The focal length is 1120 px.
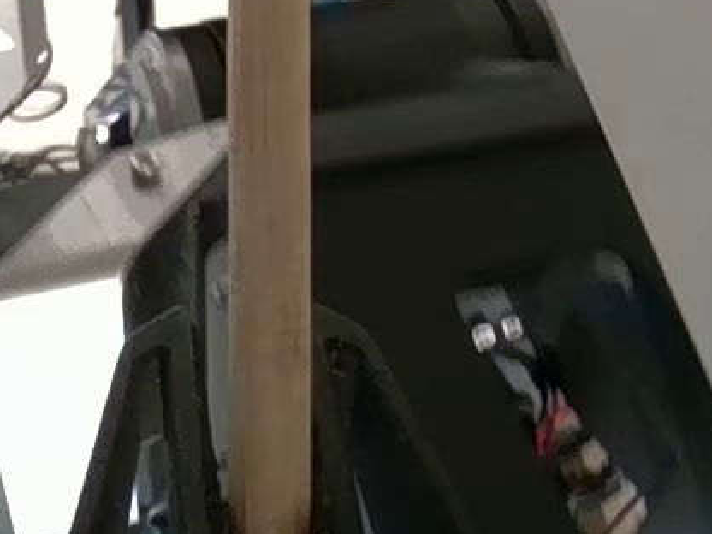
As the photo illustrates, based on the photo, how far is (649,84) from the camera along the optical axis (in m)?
0.174

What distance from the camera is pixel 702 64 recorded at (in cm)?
17.1

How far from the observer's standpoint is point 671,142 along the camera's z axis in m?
0.171

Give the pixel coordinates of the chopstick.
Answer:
(269, 115)

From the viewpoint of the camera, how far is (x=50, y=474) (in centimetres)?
40.2

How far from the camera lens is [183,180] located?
378mm

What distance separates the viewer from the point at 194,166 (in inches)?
15.09
